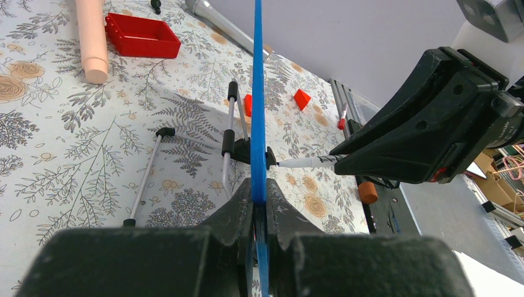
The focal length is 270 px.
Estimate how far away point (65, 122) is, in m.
0.290
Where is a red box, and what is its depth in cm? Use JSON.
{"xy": [135, 41], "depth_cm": 40.5}
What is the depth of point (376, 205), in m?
0.489
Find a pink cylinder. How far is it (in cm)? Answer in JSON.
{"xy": [91, 32], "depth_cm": 36.0}
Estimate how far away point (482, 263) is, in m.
0.549
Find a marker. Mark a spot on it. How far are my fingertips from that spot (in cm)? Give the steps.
Where the fingertips would meet: at (259, 184), depth ≈ 14.9 cm
Marker: at (322, 161), depth ≈ 23.8 cm
Ahead = object depth − fingertip depth = 23.8 − 14.9 = 8.9 cm
Right of the fingertips ≈ 5.5 cm
Down from the fingertips ≈ -1.0 cm
Straight-line distance = √(ahead² + right² + down²) = √(8.9² + 5.5² + (-1.0)²) = 10.5 cm
